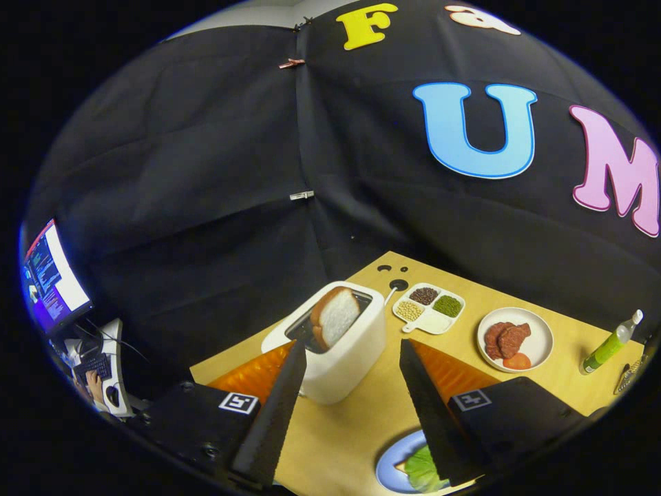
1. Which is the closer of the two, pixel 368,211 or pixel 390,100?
Pixel 390,100
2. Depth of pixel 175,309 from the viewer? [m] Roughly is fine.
~0.67 m
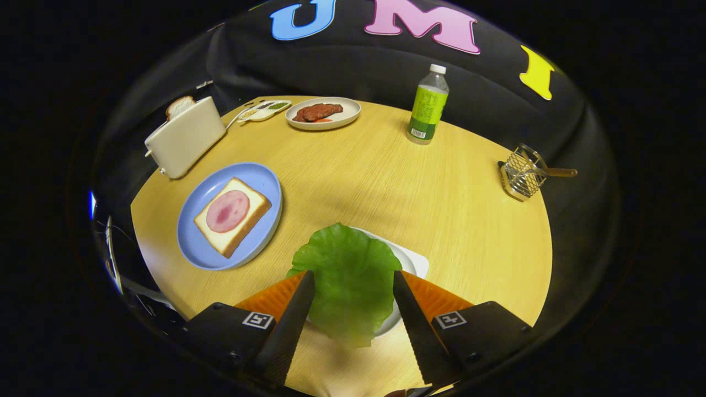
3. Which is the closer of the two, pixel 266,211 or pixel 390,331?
Pixel 390,331
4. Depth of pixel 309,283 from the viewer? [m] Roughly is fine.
~0.13 m
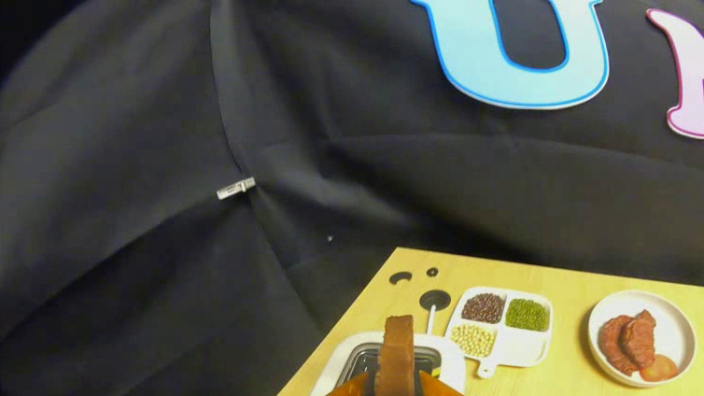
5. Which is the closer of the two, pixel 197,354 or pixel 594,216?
Pixel 594,216
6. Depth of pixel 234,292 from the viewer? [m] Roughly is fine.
~0.72 m
